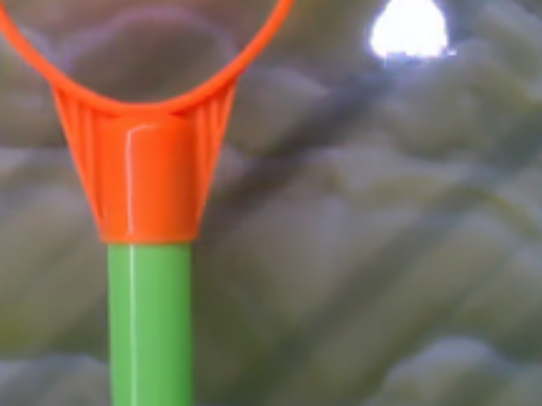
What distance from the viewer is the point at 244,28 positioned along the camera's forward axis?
30.0cm

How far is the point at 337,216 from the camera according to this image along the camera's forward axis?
30.4cm

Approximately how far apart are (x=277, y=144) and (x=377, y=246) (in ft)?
0.13

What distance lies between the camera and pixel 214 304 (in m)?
0.30

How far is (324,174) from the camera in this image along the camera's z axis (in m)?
0.30

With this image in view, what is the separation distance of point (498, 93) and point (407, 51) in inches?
1.07

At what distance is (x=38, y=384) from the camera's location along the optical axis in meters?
0.29

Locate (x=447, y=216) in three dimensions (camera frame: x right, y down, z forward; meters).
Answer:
(0.047, 0.004, 0.309)

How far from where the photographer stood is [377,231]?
0.31m

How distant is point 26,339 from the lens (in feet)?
0.95

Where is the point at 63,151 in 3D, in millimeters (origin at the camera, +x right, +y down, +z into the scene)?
(-54, -13, 291)

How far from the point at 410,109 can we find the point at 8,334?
0.12 metres

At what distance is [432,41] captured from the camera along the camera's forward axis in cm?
30.9

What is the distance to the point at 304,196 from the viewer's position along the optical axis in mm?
302

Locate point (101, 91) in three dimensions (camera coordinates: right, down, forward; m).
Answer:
(-0.044, -0.029, 0.294)

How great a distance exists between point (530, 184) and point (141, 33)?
112mm
